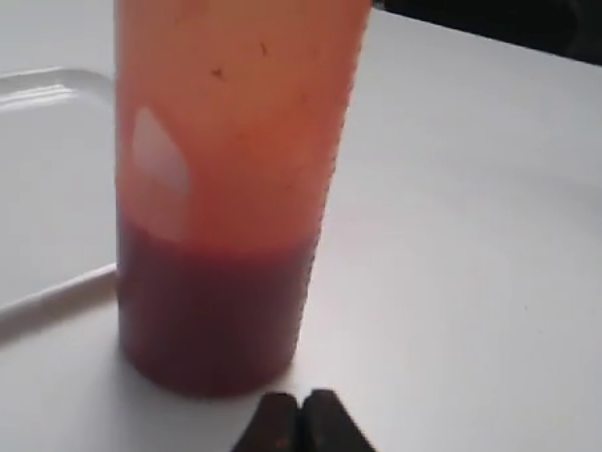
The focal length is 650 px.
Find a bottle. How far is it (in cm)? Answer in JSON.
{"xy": [220, 187], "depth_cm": 17.8}
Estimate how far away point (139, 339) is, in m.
0.225
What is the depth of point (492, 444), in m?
0.241
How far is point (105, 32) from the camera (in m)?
0.498
